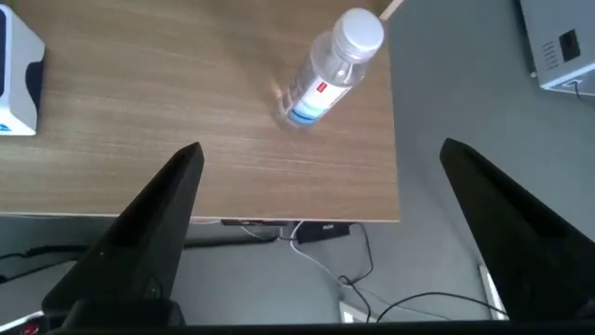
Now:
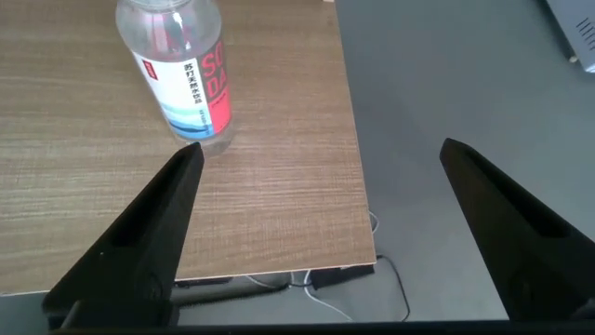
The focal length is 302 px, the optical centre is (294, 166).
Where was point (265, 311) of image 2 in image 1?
[256, 258]
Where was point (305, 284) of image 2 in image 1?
[291, 238]
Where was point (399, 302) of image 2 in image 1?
[365, 260]
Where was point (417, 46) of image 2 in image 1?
[410, 38]
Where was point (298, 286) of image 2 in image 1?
[285, 239]
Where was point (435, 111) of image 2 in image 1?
[416, 102]
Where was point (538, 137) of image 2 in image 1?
[494, 137]
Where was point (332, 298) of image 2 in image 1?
[312, 252]
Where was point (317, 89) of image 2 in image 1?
[368, 91]
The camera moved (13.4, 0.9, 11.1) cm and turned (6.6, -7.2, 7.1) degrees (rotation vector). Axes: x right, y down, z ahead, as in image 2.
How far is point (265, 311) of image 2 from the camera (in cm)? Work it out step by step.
Same point in image 1: (256, 258)
Lens distortion: small
Without the rotation = (256, 258) rotated by (-6.6, 7.2, -7.1) degrees = (308, 299)
Parallax in x = 308 - 265 = 43 px
Pixels from centre = 308 - 294 = 14 px
Depth = (focal length * move right - pixels from centre * move ahead) / parallax = (302 * 13.4 - 14 * 11.1) / 43 = (4046.8 - 155.4) / 43 = 3891.4 / 43 = 90.5 cm
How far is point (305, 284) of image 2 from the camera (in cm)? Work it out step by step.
Same point in image 1: (291, 238)
Lens distortion: small
Without the rotation = (291, 238) rotated by (-6.6, 7.2, -7.1) degrees = (341, 274)
Parallax in x = 341 - 305 = 36 px
Pixels from centre = 341 - 294 = 47 px
Depth = (focal length * move right - pixels from centre * move ahead) / parallax = (302 * 13.4 - 47 * 11.1) / 36 = (4046.8 - 521.7) / 36 = 3525.1 / 36 = 97.9 cm
